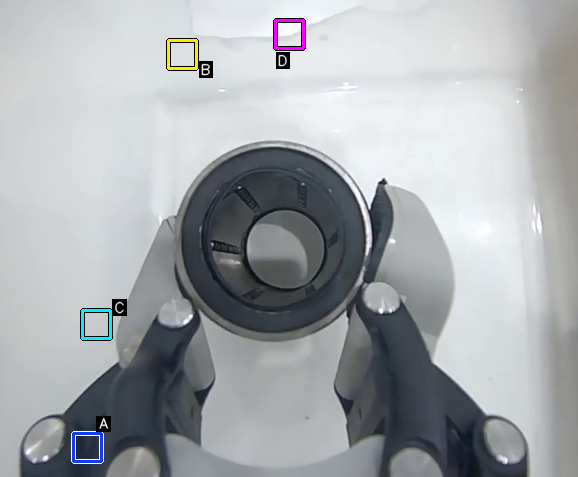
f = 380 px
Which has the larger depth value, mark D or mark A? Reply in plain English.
Mark D is deeper.
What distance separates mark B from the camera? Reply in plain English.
That's 5.6 in.
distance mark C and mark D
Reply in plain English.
Around 5.7 in, point to point.
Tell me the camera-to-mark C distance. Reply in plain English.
Maybe 6.5 in.
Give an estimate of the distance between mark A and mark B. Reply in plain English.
Straight line: 5.2 in.
